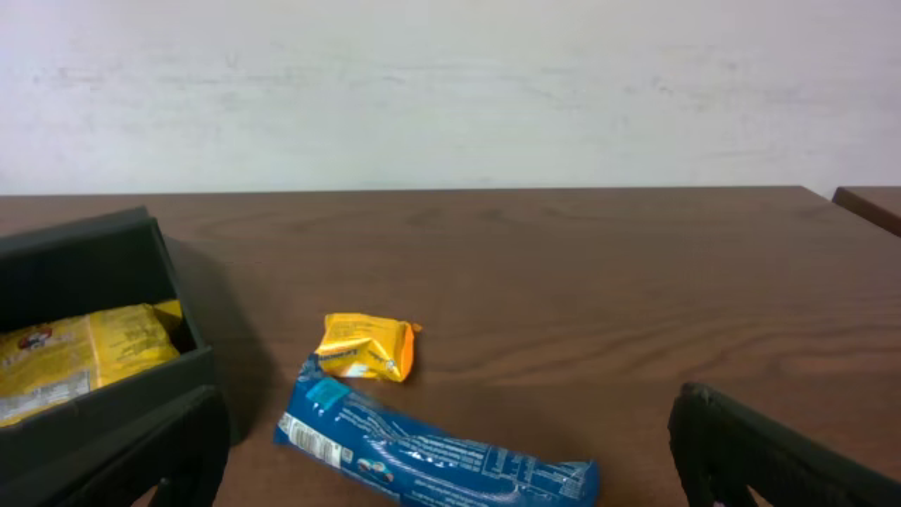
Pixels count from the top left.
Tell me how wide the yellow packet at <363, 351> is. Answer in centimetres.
4.2 cm.
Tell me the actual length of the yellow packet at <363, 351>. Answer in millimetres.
61 mm.
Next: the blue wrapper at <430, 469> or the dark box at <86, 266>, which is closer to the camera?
The blue wrapper.
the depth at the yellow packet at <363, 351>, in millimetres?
311 mm.
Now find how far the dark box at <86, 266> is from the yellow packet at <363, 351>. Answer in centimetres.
22.1 cm.
